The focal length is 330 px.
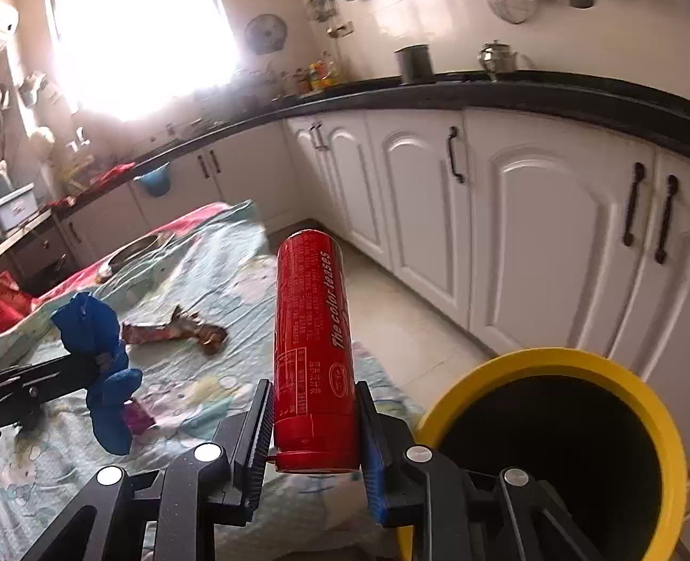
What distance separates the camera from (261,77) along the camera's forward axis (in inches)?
71.61

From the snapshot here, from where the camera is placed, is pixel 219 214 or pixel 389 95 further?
pixel 389 95

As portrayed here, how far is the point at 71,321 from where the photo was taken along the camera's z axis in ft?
0.40

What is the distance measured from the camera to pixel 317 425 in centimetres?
8.7

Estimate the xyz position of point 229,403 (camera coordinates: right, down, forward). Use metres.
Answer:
(-0.095, 0.102, 0.246)

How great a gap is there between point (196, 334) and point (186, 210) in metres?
1.42

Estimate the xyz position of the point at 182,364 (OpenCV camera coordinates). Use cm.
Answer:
(-16.5, 8.4, 29.8)

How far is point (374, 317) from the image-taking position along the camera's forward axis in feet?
3.96

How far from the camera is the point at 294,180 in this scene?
1731 millimetres

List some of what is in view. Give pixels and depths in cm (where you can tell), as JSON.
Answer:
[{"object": "red cylindrical can", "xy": [313, 345], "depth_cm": 10.2}, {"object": "blue glove", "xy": [102, 355], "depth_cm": 12.9}, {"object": "yellow-rimmed bin", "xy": [658, 414]}]

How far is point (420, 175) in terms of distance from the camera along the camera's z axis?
0.81m

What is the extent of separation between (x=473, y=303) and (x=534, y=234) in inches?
12.42

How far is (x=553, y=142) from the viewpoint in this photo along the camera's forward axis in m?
0.42

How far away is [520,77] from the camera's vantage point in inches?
32.32

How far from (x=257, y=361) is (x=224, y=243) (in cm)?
29.1

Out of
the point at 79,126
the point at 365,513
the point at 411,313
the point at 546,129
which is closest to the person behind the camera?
the point at 365,513

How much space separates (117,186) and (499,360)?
1708 millimetres

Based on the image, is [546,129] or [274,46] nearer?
[546,129]
